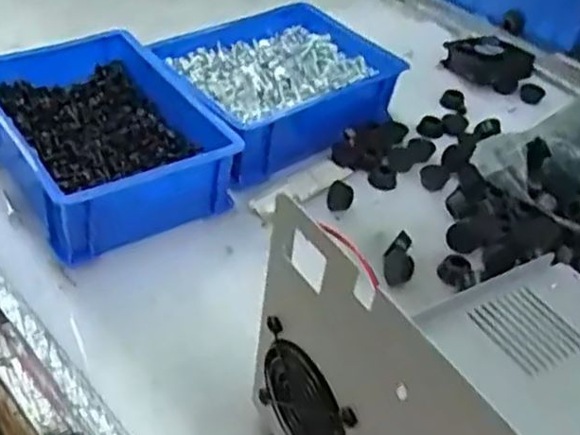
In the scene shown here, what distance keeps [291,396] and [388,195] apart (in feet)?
0.925

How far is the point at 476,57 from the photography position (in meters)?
0.786

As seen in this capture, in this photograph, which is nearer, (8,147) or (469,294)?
(469,294)

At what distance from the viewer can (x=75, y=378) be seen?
1.493 ft

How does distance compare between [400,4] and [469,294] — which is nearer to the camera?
[469,294]

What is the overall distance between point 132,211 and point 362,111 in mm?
244

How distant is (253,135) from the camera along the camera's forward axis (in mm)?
591

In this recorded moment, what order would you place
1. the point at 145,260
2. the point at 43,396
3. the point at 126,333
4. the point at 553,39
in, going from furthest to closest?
the point at 553,39 > the point at 145,260 > the point at 126,333 > the point at 43,396

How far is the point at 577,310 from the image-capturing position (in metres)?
0.533

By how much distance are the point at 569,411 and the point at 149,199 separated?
1.008ft

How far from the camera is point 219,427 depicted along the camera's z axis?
1.468ft

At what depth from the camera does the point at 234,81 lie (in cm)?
66.3

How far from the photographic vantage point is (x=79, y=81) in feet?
2.134

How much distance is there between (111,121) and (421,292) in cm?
28.7

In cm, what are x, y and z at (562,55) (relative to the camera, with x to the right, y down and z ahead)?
(30.6, -18.3, 85.7)

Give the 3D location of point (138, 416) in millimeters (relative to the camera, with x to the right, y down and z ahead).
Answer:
(-90, 118, 445)

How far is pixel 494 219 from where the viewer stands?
596 mm

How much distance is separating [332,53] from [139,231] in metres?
0.280

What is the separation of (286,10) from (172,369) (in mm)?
412

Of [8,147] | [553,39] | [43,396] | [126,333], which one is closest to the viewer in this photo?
[43,396]

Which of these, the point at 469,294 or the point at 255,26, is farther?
the point at 255,26

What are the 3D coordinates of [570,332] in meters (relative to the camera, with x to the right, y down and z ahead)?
(0.189, 0.078, 0.516)

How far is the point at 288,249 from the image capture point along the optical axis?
1.200 ft
